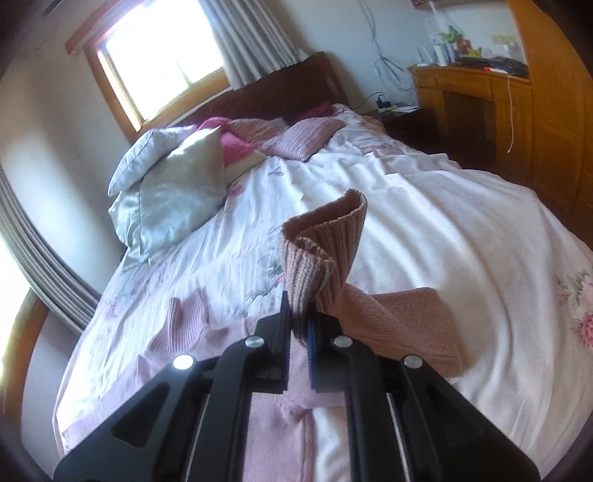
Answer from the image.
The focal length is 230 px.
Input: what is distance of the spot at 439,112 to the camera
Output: 1.36 m.
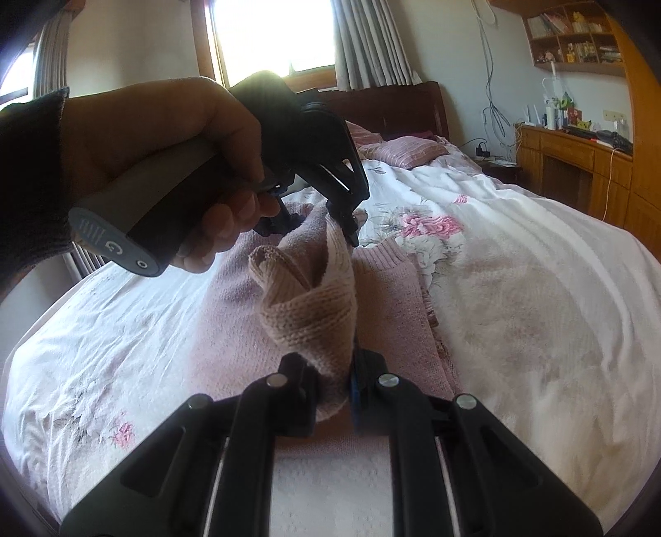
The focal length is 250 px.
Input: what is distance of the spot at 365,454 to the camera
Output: 0.14 m.
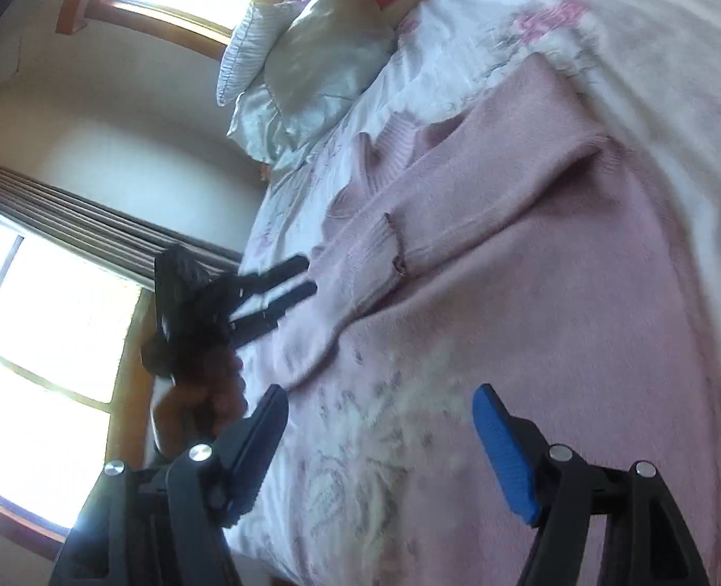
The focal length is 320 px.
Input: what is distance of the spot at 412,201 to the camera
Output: 0.33 m.
